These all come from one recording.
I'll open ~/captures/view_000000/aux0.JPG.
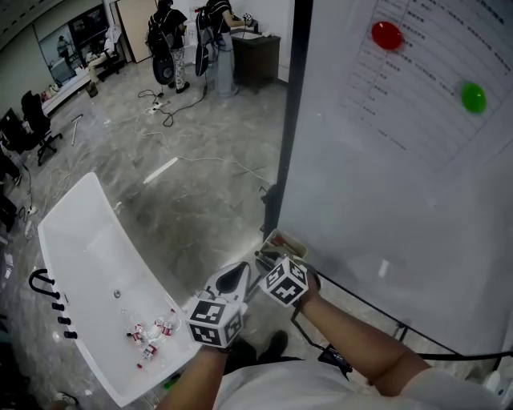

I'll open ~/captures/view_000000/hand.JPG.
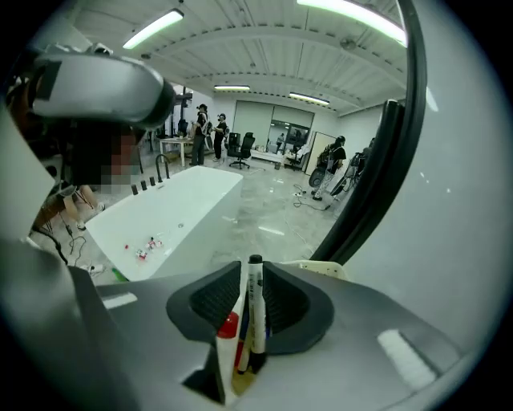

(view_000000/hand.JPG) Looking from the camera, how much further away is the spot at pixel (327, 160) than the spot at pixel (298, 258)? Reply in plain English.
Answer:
Along the optical axis, the spot at pixel (327, 160) is offset behind the spot at pixel (298, 258) by 1.29 m.
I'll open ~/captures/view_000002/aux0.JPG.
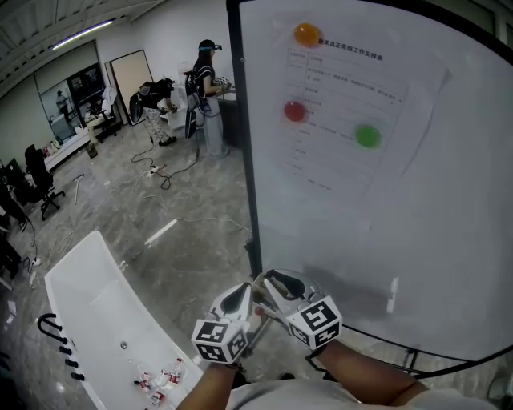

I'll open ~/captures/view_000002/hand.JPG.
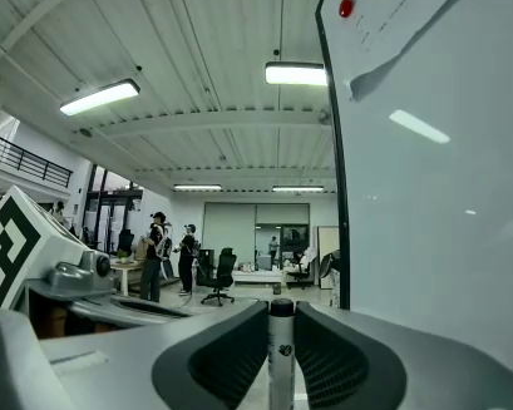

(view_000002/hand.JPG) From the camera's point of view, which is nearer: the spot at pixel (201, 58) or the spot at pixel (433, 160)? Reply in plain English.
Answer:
From the camera's viewpoint, the closer of the spot at pixel (201, 58) and the spot at pixel (433, 160) is the spot at pixel (433, 160).
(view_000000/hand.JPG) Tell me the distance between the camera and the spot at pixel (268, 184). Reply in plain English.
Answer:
In camera coordinates, the spot at pixel (268, 184) has a depth of 2.99 m.
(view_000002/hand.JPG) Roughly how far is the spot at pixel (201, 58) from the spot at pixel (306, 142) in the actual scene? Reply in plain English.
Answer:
The spot at pixel (201, 58) and the spot at pixel (306, 142) sit about 1.97 m from each other.
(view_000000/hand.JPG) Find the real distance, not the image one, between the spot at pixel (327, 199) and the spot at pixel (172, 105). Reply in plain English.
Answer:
In the real scene, the spot at pixel (327, 199) and the spot at pixel (172, 105) are separated by 3.45 m, point to point.
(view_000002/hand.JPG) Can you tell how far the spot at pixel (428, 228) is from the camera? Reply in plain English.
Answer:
The spot at pixel (428, 228) lies at roughly 0.08 m from the camera.
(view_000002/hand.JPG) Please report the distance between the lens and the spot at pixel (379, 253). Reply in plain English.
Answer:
From the lens, the spot at pixel (379, 253) is about 0.13 m away.
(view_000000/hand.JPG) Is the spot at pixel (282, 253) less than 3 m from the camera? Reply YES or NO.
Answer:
YES.
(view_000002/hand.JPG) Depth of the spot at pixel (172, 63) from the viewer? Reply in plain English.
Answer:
Seen from the camera, the spot at pixel (172, 63) lies at a depth of 1.62 m.
